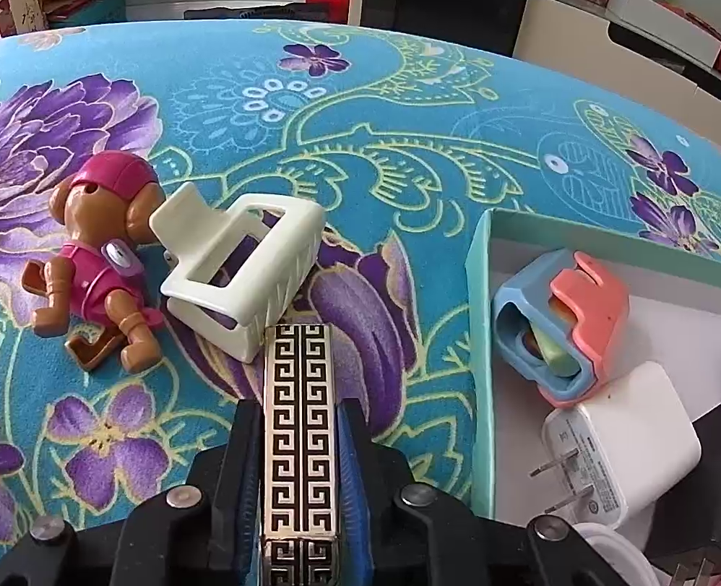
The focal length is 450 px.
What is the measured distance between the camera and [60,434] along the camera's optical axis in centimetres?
10.9

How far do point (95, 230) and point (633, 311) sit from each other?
21.4cm

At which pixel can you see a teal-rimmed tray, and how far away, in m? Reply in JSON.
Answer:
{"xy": [482, 345], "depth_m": 0.124}

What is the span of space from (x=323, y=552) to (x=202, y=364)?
73 millimetres

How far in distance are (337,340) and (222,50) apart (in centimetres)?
22.3

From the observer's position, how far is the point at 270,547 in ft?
0.29

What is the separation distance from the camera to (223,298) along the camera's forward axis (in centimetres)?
11.7

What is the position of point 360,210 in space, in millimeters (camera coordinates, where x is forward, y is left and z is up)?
(183, 0, 34)

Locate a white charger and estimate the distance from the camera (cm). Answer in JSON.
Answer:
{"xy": [619, 438], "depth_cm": 10.6}

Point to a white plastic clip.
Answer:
(240, 264)

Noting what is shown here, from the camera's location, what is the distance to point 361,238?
0.17 m

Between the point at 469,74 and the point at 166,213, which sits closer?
the point at 166,213

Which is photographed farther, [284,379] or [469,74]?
[469,74]

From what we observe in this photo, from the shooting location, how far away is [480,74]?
26.8 centimetres

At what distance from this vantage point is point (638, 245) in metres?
0.16

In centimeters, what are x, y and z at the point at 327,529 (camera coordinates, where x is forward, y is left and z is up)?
(9.3, 0.6, -5.5)

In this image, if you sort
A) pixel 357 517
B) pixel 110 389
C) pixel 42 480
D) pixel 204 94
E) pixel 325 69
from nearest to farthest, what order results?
pixel 357 517 → pixel 42 480 → pixel 110 389 → pixel 204 94 → pixel 325 69

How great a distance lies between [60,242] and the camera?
152mm

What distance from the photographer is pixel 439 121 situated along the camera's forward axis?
0.23 m

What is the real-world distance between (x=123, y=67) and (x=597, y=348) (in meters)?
0.31
